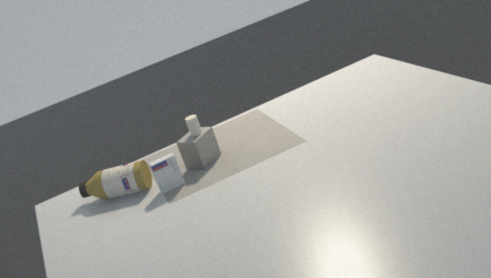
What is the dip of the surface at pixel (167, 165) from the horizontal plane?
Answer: 90 degrees.
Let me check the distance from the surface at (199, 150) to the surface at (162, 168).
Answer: 81 millimetres.
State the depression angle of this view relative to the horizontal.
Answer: 23 degrees.
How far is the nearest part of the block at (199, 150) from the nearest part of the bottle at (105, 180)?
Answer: 67 millimetres.
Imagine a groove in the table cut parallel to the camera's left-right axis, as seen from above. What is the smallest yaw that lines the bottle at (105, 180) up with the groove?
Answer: 3 degrees.
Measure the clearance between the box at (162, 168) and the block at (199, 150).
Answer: 37 millimetres.
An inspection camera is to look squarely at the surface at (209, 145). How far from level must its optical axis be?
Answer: 0 degrees.
